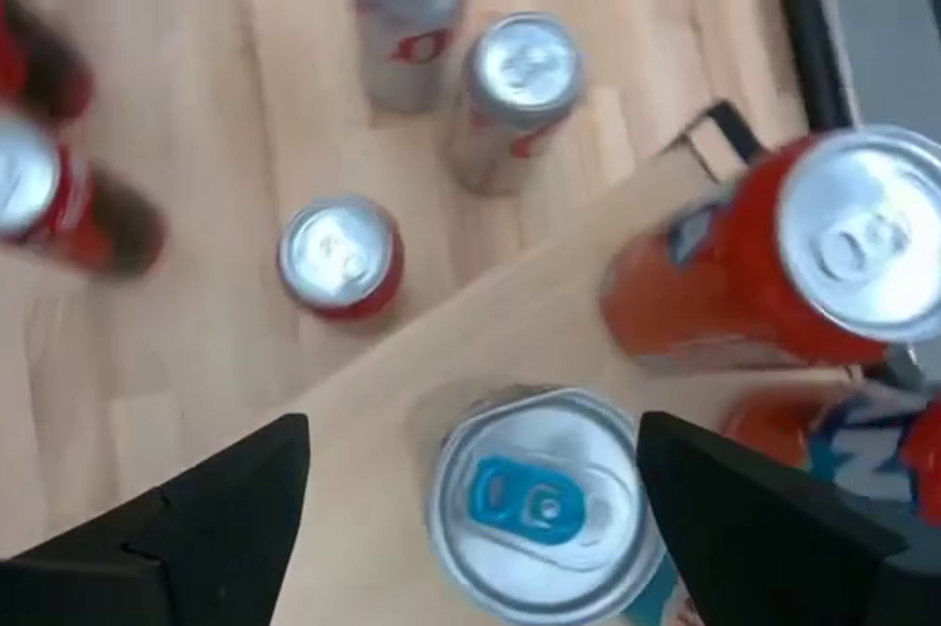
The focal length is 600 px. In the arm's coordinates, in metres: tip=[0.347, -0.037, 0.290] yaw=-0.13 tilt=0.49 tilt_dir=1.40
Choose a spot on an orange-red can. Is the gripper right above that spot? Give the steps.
Orange-red can: at (828, 263)
Where the gripper would land: (470, 429)
Gap right in the image ≈ 0.090 m
Gap up in the image ≈ 0.039 m
Image right, in the arm's axes = (cos(yaw), sin(yaw)) = (cos(-0.13), sin(-0.13)) = (0.992, -0.130)
Image up, in the arm's axes = (-sin(yaw), cos(yaw)) = (0.130, 0.992)
Move = gap right × image right + gap up × image up = 0.090 × (0.992, -0.130) + 0.039 × (0.130, 0.992) = (0.094, 0.027) m
Target = tip + move = (0.347, -0.037) + (0.094, 0.027) = (0.441, -0.010) m
Distance to move = √(0.094² + 0.027²) = 0.098 m
Lined up (within 0.02 m)? 0.098 ≥ 0.02, so no
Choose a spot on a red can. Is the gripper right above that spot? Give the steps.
Red can: at (41, 201)
Where the gripper would land: (470, 429)
Gap right in the image ≈ -0.192 m
Gap up in the image ≈ 0.104 m
Image right, in the arm's axes = (cos(yaw), sin(yaw)) = (cos(-0.13), sin(-0.13)) = (0.992, -0.130)
Image up, in the arm's axes = (-sin(yaw), cos(yaw)) = (0.130, 0.992)
Move = gap right × image right + gap up × image up = -0.192 × (0.992, -0.130) + 0.104 × (0.130, 0.992) = (-0.177, 0.128) m
Target = tip + move = (0.347, -0.037) + (-0.177, 0.128) = (0.170, 0.091) m
Distance to move = √((-0.177)² + 0.128²) = 0.218 m
Lined up (within 0.02 m)? 0.218 ≥ 0.02, so no
